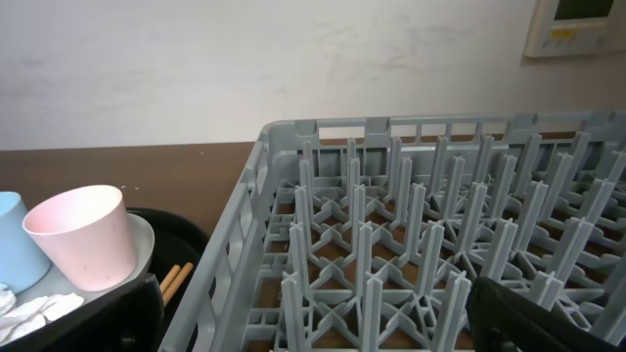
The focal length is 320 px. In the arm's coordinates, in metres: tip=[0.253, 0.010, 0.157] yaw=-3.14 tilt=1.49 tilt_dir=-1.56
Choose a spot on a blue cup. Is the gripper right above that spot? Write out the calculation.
Blue cup: at (24, 262)
Going straight down, the gripper lands: below the image
Offset right in the image: about -0.294 m
Offset up in the image: about 0.161 m
Image right, in the arm's axes = (cos(yaw), sin(yaw)) = (cos(-3.14), sin(-3.14)) = (-1.000, -0.002)
Image up, in the arm's axes = (-sin(yaw), cos(yaw)) = (0.002, -1.000)
Move = offset right * image right + offset up * image up = -0.294 * (-1.000, -0.002) + 0.161 * (0.002, -1.000) = (0.294, -0.160) m
New position = tip + move = (0.253, 0.010) + (0.294, -0.160) = (0.547, -0.150) m
Distance to move = sqrt(0.294^2 + (-0.160)^2) = 0.335 m
Lined up (within 0.02 m)? 0.335 >= 0.02, so no
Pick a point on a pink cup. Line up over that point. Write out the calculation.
Pink cup: at (94, 224)
Going straight down, the gripper lands: below the image
Offset right in the image: about -0.191 m
Offset up in the image: about 0.146 m
Image right, in the arm's axes = (cos(yaw), sin(yaw)) = (cos(-3.14), sin(-3.14)) = (-1.000, -0.002)
Image up, in the arm's axes = (-sin(yaw), cos(yaw)) = (0.002, -1.000)
Move = offset right * image right + offset up * image up = -0.191 * (-1.000, -0.002) + 0.146 * (0.002, -1.000) = (0.191, -0.146) m
New position = tip + move = (0.253, 0.010) + (0.191, -0.146) = (0.444, -0.136) m
Distance to move = sqrt(0.191^2 + (-0.146)^2) = 0.240 m
Lined up already (within 0.02 m)? 0.240 >= 0.02, so no
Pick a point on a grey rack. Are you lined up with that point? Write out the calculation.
Grey rack: at (416, 218)
Going straight down, the gripper lands: below the image
Offset right in the image: about 0.093 m
Offset up in the image: about 0.182 m
Image right, in the arm's axes = (cos(yaw), sin(yaw)) = (cos(-3.14), sin(-3.14)) = (-1.000, -0.002)
Image up, in the arm's axes = (-sin(yaw), cos(yaw)) = (0.002, -1.000)
Move = offset right * image right + offset up * image up = 0.093 * (-1.000, -0.002) + 0.182 * (0.002, -1.000) = (-0.093, -0.182) m
New position = tip + move = (0.253, 0.010) + (-0.093, -0.182) = (0.160, -0.172) m
Distance to move = sqrt((-0.093)^2 + (-0.182)^2) = 0.204 m
Lined up (within 0.02 m)? 0.204 >= 0.02, so no
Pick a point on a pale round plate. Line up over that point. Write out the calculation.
Pale round plate: at (53, 285)
Going straight down, the gripper lands: below the image
Offset right in the image: about -0.279 m
Offset up in the image: about 0.159 m
Image right, in the arm's axes = (cos(yaw), sin(yaw)) = (cos(-3.14), sin(-3.14)) = (-1.000, -0.002)
Image up, in the arm's axes = (-sin(yaw), cos(yaw)) = (0.002, -1.000)
Move = offset right * image right + offset up * image up = -0.279 * (-1.000, -0.002) + 0.159 * (0.002, -1.000) = (0.279, -0.158) m
New position = tip + move = (0.253, 0.010) + (0.279, -0.158) = (0.532, -0.148) m
Distance to move = sqrt(0.279^2 + (-0.158)^2) = 0.321 m
Lined up already (within 0.02 m)? 0.321 >= 0.02, so no
